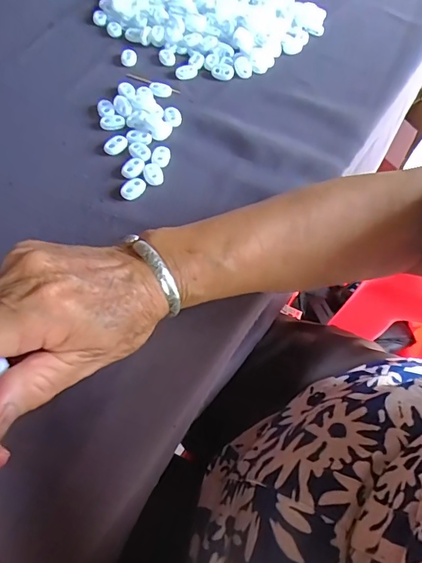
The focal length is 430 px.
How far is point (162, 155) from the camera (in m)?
0.369
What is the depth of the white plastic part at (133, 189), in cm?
35.3
